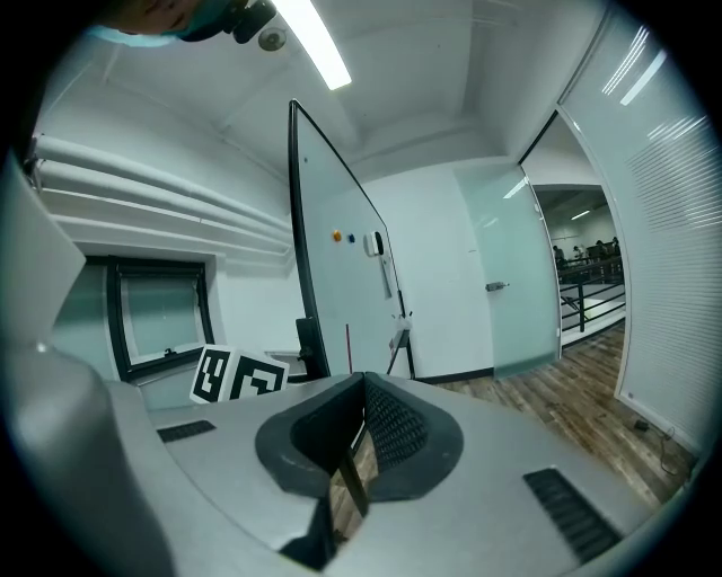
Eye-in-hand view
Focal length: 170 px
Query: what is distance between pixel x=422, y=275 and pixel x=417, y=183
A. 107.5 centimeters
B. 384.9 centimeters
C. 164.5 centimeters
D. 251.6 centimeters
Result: A. 107.5 centimeters
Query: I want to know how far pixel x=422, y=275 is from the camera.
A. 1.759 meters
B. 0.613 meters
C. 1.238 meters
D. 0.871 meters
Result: A. 1.759 meters
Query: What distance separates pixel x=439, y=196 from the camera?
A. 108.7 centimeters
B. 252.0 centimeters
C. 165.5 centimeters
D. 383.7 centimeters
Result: C. 165.5 centimeters
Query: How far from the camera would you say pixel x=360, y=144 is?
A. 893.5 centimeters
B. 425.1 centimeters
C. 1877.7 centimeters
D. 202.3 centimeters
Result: D. 202.3 centimeters
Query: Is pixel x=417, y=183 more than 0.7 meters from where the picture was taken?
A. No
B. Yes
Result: B. Yes
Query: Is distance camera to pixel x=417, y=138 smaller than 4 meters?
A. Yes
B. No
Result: A. Yes
